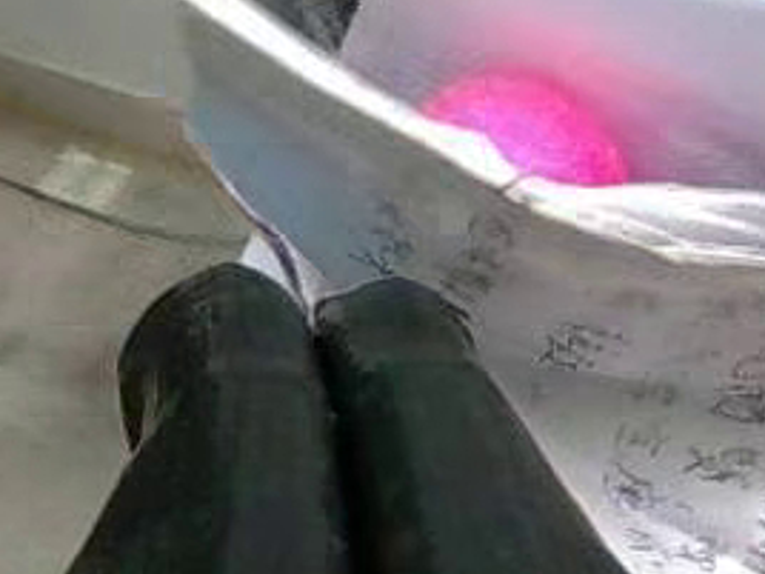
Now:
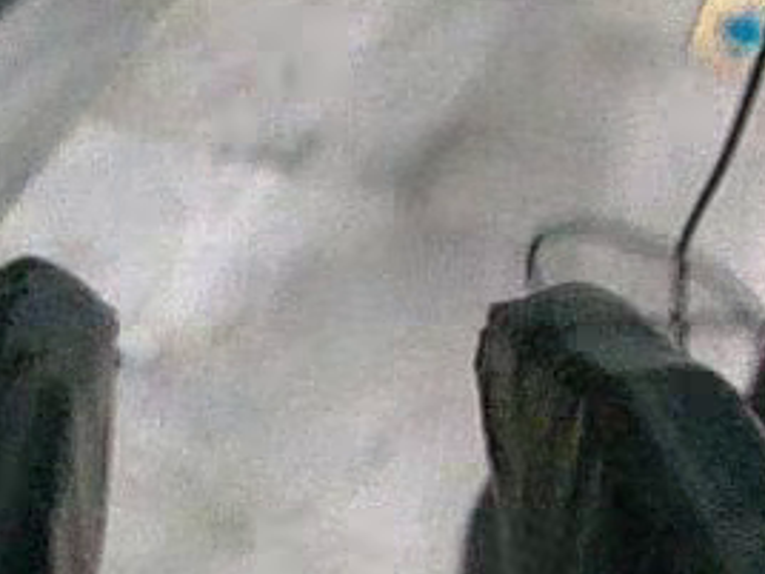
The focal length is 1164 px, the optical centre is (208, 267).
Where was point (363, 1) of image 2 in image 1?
[66, 239]
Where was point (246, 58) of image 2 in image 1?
out of view
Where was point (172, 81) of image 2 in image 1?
out of view
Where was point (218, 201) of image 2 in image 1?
out of view
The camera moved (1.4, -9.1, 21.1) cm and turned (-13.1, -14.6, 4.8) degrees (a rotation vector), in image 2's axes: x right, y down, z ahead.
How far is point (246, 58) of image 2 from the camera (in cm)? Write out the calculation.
Same point in image 1: out of view, so can't triangulate
Estimated depth ≈ 104.1 cm
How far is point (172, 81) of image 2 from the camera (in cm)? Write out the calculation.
Same point in image 1: out of view, so can't triangulate
Estimated depth ≈ 103.5 cm
